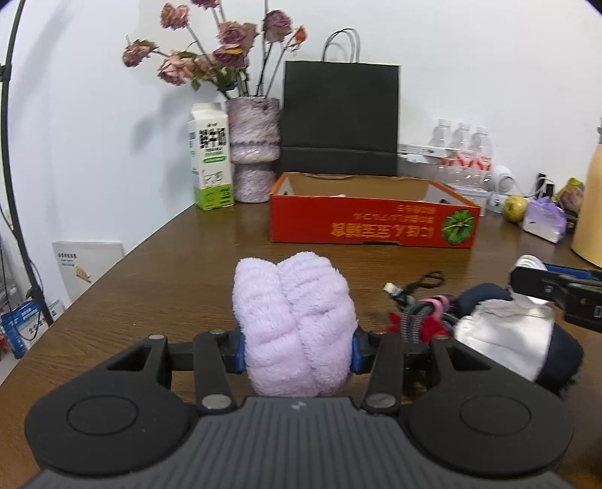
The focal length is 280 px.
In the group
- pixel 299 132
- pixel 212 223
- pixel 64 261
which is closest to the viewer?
pixel 212 223

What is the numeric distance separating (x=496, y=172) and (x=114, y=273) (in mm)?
867

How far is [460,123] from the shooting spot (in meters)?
0.592

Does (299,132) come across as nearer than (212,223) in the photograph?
No

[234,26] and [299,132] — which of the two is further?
[299,132]

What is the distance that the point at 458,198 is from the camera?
0.438 metres

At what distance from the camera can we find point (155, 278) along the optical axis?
0.309 meters

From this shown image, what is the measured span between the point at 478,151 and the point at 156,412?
2.653 feet

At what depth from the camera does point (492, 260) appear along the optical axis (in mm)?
358

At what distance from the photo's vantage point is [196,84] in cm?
47.1

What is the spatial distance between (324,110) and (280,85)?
0.172 m

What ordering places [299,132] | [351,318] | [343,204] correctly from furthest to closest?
1. [299,132]
2. [343,204]
3. [351,318]

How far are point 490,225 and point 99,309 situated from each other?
70.6 cm

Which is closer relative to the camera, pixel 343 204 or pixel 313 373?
pixel 313 373

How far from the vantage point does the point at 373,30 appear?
533mm

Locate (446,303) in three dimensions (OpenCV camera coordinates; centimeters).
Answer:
(11.7, 4.2, 19.8)

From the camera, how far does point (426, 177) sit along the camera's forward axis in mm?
585

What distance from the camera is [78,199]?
75.1 cm

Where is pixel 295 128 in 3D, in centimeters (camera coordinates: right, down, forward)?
(-0.7, -25.9, 55.6)

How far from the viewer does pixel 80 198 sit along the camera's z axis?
2.453ft

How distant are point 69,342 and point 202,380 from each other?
0.235m

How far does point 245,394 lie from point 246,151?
50.4cm

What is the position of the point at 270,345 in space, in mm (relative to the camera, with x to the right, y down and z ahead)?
(-11, 38, 107)
